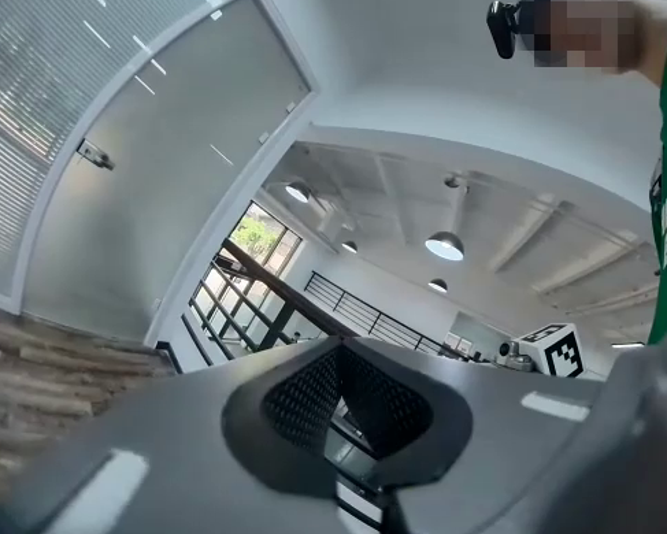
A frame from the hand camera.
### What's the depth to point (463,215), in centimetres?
about 375.1 cm

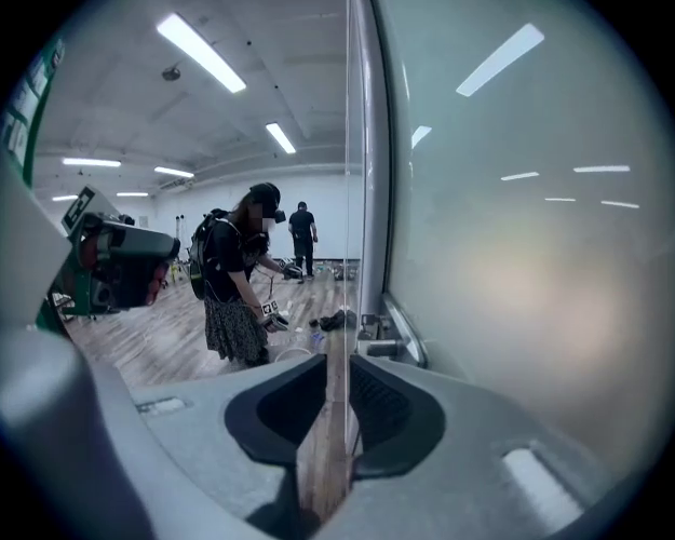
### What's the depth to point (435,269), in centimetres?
about 14.1 cm

